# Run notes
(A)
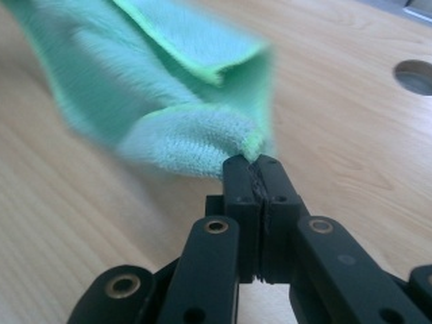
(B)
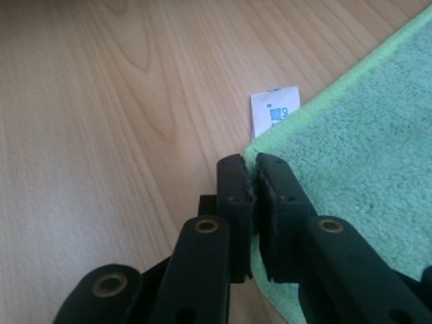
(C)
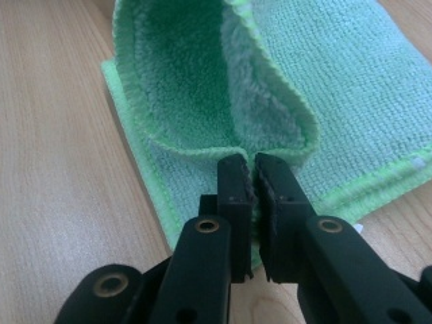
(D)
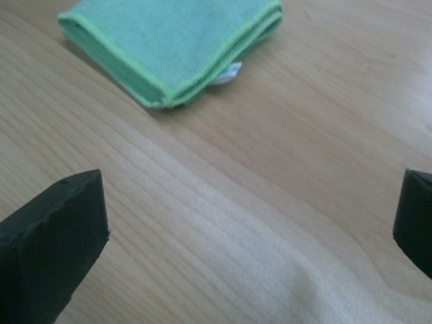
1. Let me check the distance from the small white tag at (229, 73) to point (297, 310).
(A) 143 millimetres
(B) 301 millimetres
(A) 143 millimetres
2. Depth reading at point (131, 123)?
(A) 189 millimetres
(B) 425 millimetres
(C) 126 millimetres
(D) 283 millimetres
(A) 189 millimetres
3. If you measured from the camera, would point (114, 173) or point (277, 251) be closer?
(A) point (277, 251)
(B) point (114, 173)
(A) point (277, 251)
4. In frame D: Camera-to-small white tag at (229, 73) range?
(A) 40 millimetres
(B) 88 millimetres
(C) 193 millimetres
(C) 193 millimetres
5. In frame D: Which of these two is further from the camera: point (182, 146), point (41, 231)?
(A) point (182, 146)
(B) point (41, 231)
(A) point (182, 146)
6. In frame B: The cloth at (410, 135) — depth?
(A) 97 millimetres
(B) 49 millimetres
(A) 97 millimetres
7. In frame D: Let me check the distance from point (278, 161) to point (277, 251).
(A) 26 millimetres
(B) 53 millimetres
(B) 53 millimetres
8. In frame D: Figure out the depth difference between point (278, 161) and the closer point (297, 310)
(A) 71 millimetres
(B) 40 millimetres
(B) 40 millimetres
